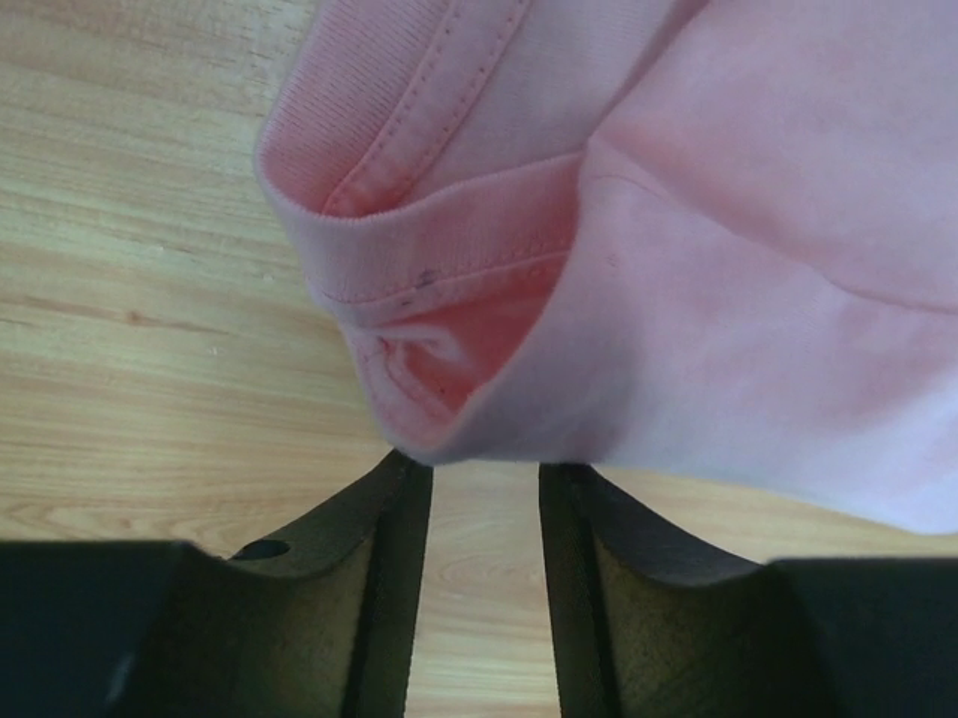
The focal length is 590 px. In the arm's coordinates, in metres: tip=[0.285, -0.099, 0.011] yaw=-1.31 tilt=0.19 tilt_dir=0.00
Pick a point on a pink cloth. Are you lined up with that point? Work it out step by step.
Pink cloth: pixel (633, 232)
Going straight down, the gripper lands at: (484, 433)
Error right in the image: about 0.025 m
Error up in the image: about 0.065 m
Image right, in the arm's axes = (cos(yaw), sin(yaw)) = (cos(-1.31), sin(-1.31)) = (0.258, -0.966)
Image up, in the arm's axes = (-sin(yaw), cos(yaw)) = (0.966, 0.258)
Move = error right * image right + error up * image up = 0.025 * (0.258, -0.966) + 0.065 * (0.966, 0.258) = (0.069, -0.007) m
New position = tip + move = (0.285, -0.099) + (0.069, -0.007) = (0.354, -0.106) m
Distance to move = sqrt(0.069^2 + (-0.007)^2) = 0.069 m
Lined up (within 0.02 m)? 0.069 >= 0.02, so no
